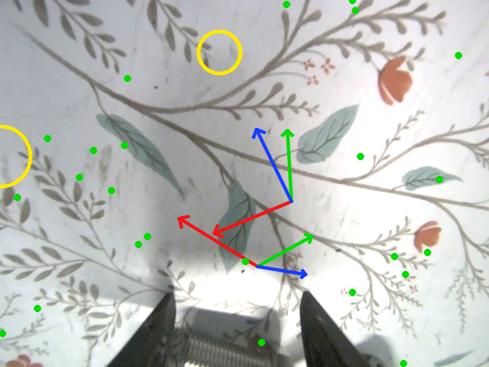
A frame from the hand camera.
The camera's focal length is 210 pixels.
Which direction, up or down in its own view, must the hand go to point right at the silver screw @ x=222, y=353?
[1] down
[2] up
1
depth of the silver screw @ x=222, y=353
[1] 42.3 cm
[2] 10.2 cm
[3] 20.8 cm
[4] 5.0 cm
2
